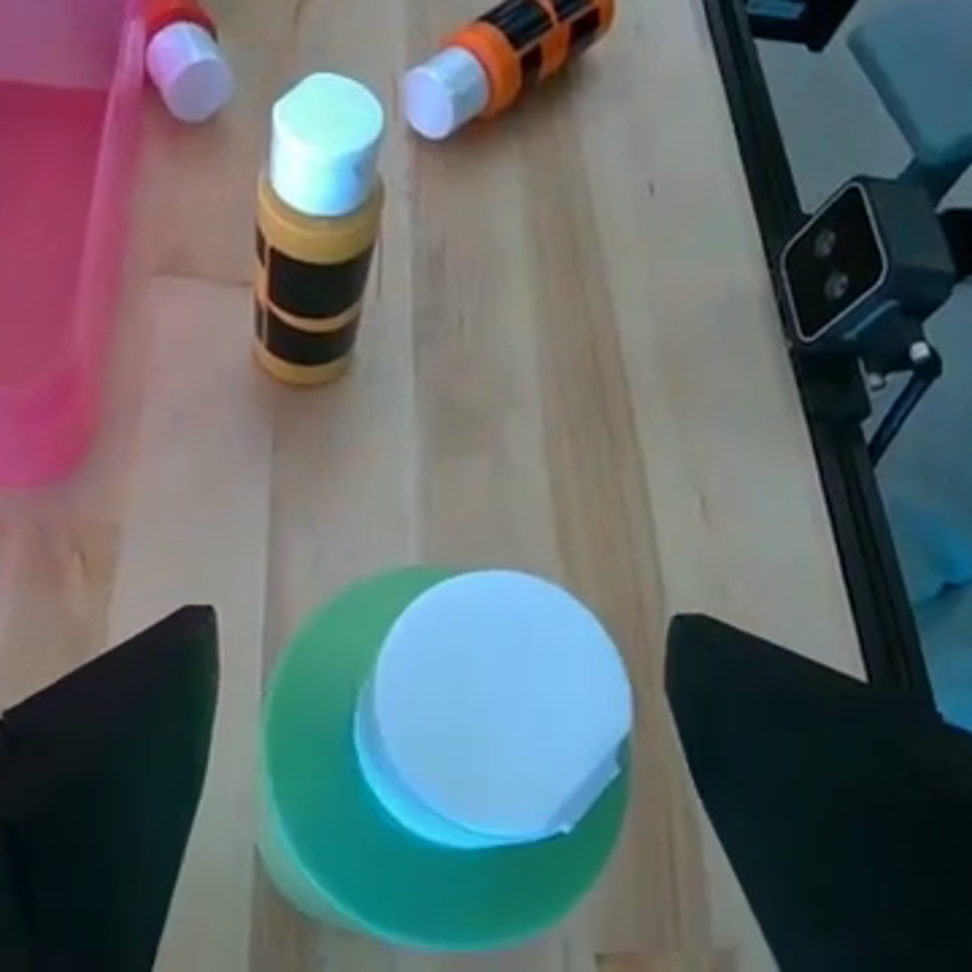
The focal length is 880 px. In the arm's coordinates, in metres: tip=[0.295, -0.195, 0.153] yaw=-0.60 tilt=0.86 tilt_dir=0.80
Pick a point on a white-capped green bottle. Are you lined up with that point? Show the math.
White-capped green bottle: at (446, 765)
Where the gripper would land if it went straight down: (447, 646)
Error right in the image ~ -0.006 m
Error up in the image ~ -0.018 m
Image right, in the arm's axes = (cos(yaw), sin(yaw)) = (cos(-0.60), sin(-0.60)) = (0.825, -0.565)
Image up, in the arm's axes = (-sin(yaw), cos(yaw)) = (0.565, 0.825)
Move = error right * image right + error up * image up = -0.006 * (0.825, -0.565) + (-0.018) * (0.565, 0.825) = (-0.015, -0.011) m
New position = tip + move = (0.295, -0.195) + (-0.015, -0.011) = (0.280, -0.206) m
Length of the move = sqrt((-0.015)**2 + (-0.011)**2) = 0.019 m
Lined up (within 0.02 m)? 0.019 < 0.02, so yes
